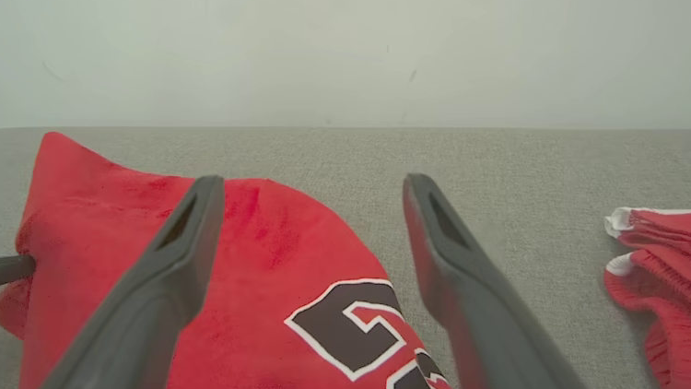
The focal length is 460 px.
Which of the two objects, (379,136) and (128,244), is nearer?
(128,244)

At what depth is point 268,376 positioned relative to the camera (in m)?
0.163

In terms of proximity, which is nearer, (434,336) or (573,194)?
(434,336)

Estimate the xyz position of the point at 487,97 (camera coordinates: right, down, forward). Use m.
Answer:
(0.173, -0.119, 0.546)

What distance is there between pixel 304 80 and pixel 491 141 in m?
0.277

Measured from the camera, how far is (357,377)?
0.537ft

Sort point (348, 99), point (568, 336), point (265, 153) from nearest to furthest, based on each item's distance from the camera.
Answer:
point (568, 336) → point (265, 153) → point (348, 99)

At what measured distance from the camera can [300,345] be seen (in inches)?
6.92

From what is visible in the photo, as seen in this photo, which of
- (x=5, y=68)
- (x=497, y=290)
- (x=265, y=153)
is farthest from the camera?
(x=5, y=68)

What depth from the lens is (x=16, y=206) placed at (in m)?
0.362

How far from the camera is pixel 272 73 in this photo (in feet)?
1.914

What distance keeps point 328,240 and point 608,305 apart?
5.81 inches

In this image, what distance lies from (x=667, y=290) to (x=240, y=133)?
0.362 metres

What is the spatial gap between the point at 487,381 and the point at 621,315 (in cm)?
20.7

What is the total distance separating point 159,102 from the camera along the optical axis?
2.122 ft

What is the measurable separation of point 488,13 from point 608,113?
0.610 feet

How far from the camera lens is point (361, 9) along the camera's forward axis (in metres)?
0.512

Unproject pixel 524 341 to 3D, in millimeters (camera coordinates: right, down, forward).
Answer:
(26, 21, 70)

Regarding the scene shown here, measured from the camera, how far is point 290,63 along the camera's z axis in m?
0.569

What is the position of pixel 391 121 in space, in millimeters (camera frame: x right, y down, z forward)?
(60, -97, 589)

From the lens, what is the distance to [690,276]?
0.199 metres

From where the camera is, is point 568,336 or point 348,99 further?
point 348,99
